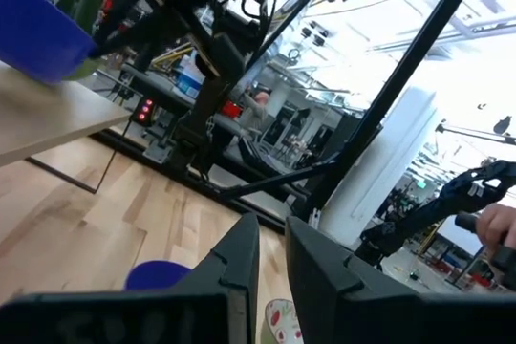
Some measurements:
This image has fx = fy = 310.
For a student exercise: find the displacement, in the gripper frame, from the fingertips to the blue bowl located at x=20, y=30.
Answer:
The arm brings its fingertips to the blue bowl located at x=20, y=30 by translating the gripper 16.5 cm to the left, 7.7 cm up and 13.3 cm forward.
